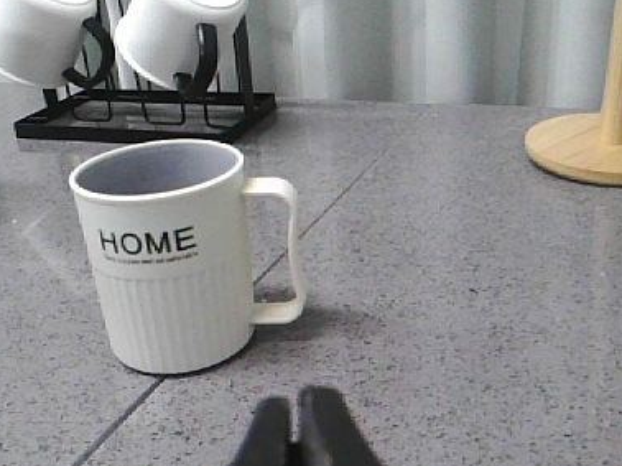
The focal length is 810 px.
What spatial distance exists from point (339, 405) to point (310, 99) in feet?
2.405

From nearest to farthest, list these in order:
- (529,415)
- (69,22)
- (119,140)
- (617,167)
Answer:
1. (529,415)
2. (617,167)
3. (69,22)
4. (119,140)

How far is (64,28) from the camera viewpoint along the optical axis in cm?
69.2

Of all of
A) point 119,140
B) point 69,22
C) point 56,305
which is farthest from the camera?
point 119,140

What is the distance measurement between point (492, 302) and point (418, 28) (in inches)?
15.77

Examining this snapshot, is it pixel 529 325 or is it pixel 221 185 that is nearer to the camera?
pixel 221 185

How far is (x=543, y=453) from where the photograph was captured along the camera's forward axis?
33.3 centimetres

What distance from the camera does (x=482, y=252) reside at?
49.7 centimetres

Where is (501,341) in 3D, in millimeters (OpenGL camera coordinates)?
(95, -54, -408)

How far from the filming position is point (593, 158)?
23.37 inches

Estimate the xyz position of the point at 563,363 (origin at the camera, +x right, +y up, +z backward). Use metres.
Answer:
(0.119, -0.061, -0.388)

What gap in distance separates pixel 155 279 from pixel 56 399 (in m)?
0.078

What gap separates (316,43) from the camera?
792mm

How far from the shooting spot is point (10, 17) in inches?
26.82

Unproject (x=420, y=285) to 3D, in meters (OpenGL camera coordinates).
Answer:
(0.062, -0.030, -0.463)

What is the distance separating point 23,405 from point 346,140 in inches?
15.49

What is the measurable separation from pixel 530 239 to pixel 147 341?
0.827ft

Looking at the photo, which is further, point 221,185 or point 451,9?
point 451,9

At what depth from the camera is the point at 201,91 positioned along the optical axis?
65.3cm

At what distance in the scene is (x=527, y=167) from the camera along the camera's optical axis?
0.619m

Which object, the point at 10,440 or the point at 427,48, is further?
the point at 427,48

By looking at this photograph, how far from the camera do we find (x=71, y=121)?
0.788 meters

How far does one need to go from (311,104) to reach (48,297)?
15.92 inches
